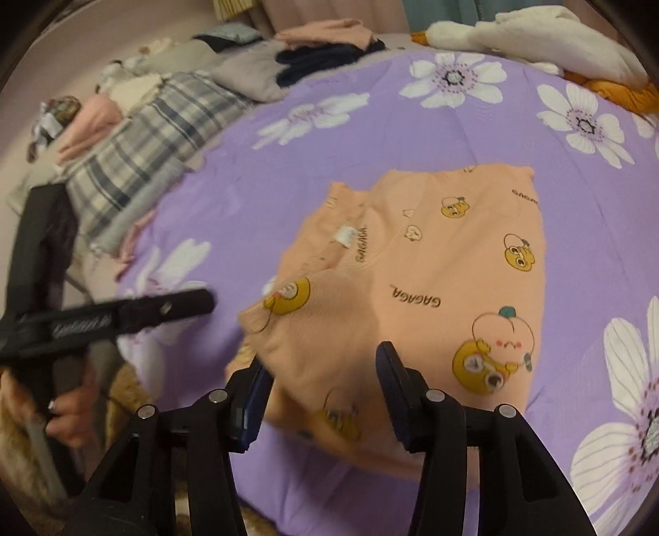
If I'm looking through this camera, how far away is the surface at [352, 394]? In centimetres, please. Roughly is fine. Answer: Maybe 11 cm.
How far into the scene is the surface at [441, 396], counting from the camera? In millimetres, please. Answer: Close to 75 mm.
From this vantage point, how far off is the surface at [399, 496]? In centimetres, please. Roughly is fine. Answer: About 10 cm from the camera.
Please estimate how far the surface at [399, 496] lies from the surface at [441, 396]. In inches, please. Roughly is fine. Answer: Around 3 in.
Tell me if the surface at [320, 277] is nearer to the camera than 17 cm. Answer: yes
